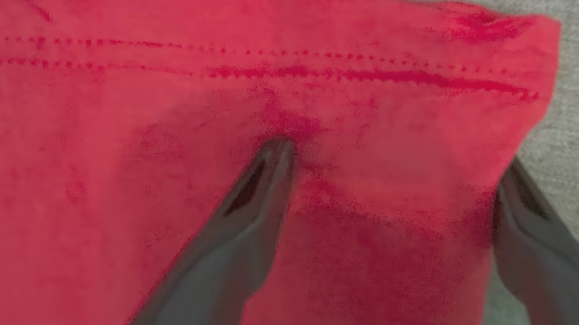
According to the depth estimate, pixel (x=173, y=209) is 11.1 centimeters from the camera.
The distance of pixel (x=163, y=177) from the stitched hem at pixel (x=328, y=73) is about 4.3 centimeters.
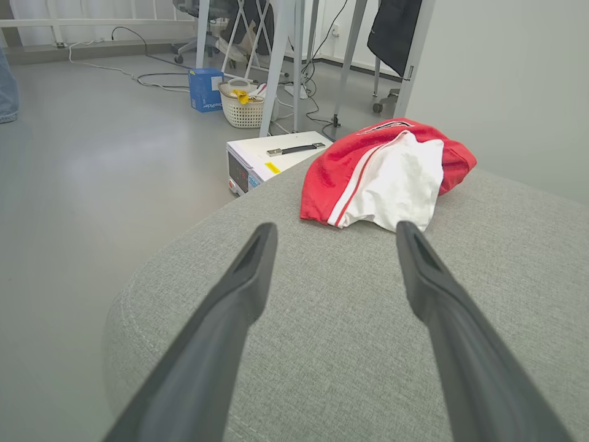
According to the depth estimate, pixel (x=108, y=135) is 128.6 centimeters from the camera.
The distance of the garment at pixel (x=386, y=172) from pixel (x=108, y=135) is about 134.9 centimeters.
